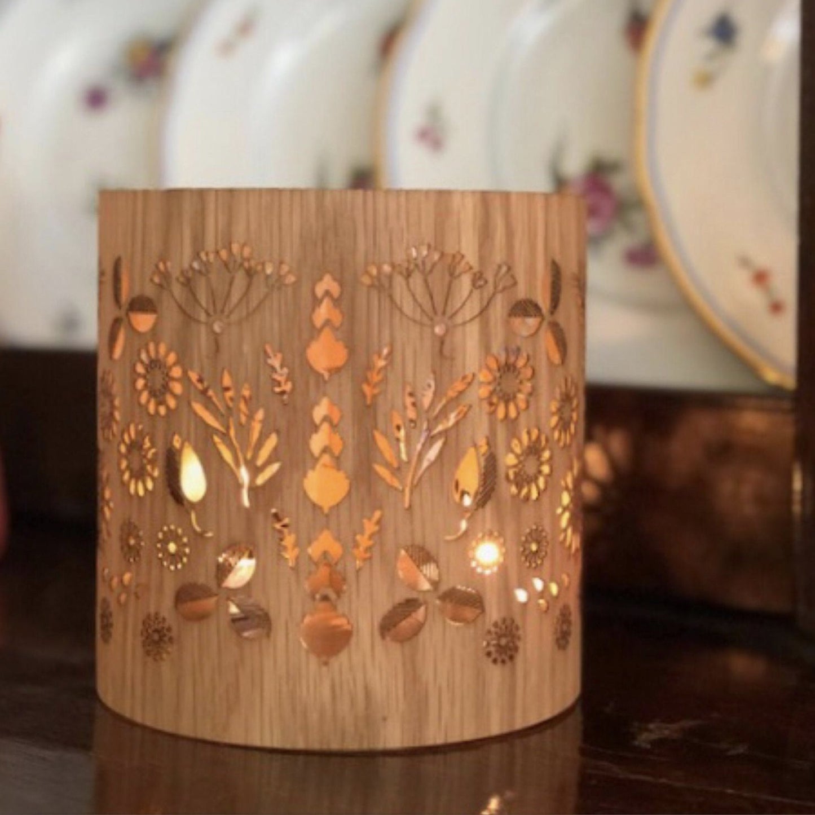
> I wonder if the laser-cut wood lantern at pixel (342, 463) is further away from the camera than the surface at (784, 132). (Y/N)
N
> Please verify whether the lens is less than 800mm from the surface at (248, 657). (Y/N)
Y
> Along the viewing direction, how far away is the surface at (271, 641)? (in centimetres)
47.7
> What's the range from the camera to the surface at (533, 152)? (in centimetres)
63.0
